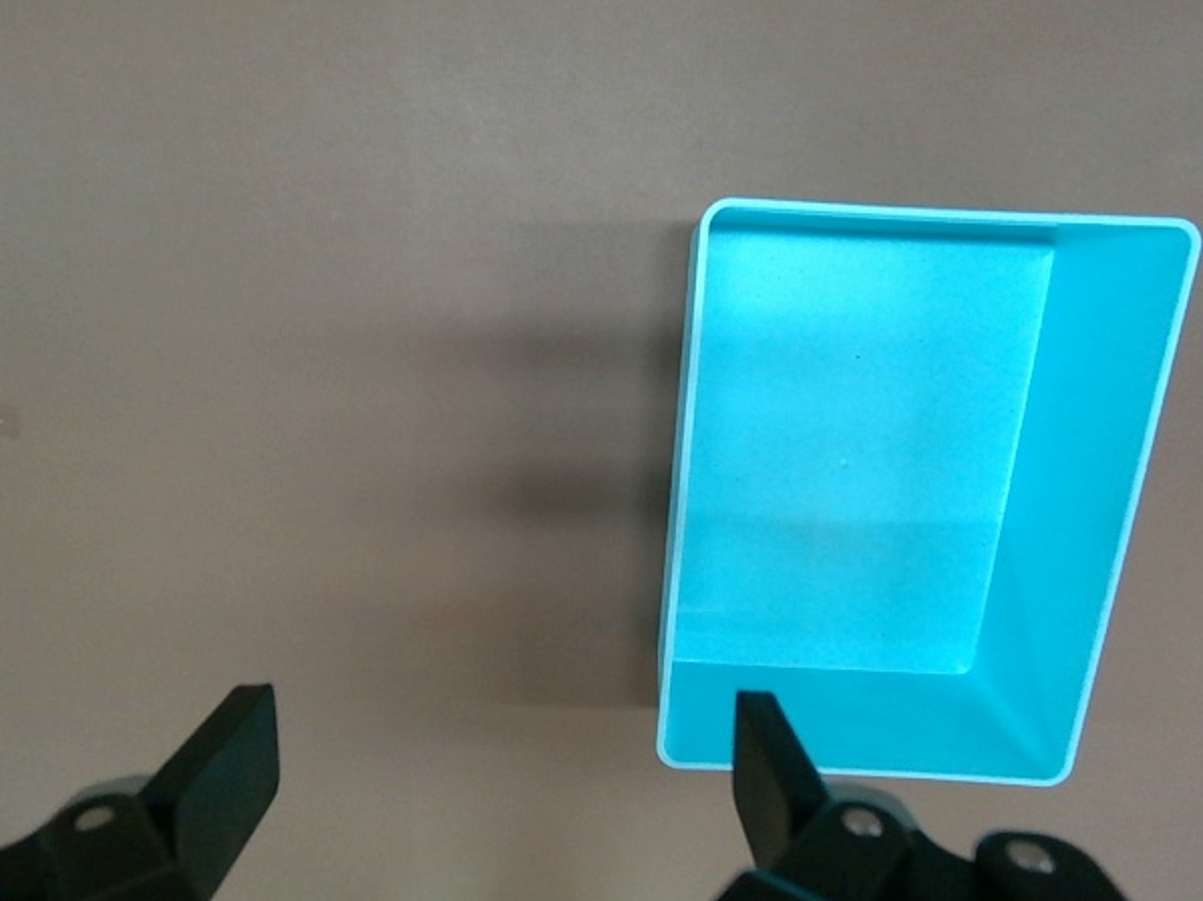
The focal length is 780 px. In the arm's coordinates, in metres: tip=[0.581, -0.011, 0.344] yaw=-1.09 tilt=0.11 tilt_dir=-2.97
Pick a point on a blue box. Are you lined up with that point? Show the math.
Blue box: pixel (1103, 505)
Spot straight below the gripper: (560, 400)
Offset right in the image: about 0.304 m
Offset up in the image: about -0.046 m
Image right, in the arm's axes = (cos(yaw), sin(yaw)) = (cos(-1.09), sin(-1.09)) = (0.462, -0.887)
Image up, in the arm's axes = (-sin(yaw), cos(yaw)) = (0.887, 0.462)
Move = offset right * image right + offset up * image up = 0.304 * (0.462, -0.887) + (-0.046) * (0.887, 0.462) = (0.100, -0.291) m
New position = tip + move = (0.581, -0.011) + (0.100, -0.291) = (0.681, -0.302) m
Length of the move = sqrt(0.100^2 + (-0.291)^2) = 0.308 m
Lined up (within 0.02 m)? 0.308 >= 0.02, so no
